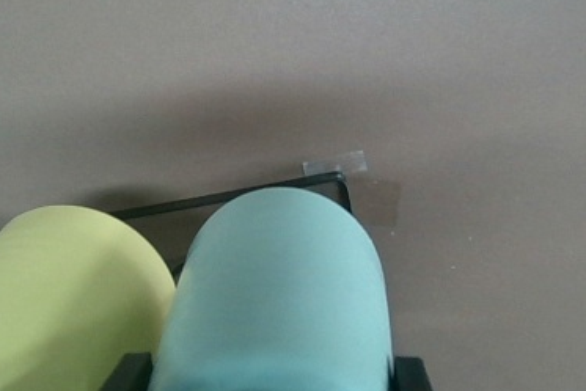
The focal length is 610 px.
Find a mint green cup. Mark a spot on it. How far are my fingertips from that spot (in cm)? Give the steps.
Where the fingertips would meet: pixel (276, 385), depth ~ 16.4 cm
Mint green cup: pixel (266, 368), depth ~ 12.6 cm
Forward = object depth - fingertip depth = 12.6 - 16.4 = -3.8 cm
Right of the fingertips ~ 0.0 cm
Down from the fingertips ~ -1.7 cm
Straight-line distance = sqrt(forward**2 + right**2 + down**2) = sqrt((-3.8)**2 + 0.0**2 + (-1.7)**2) = 4.2 cm
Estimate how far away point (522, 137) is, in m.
0.297
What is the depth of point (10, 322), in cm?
16.3
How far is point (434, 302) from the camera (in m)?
0.316
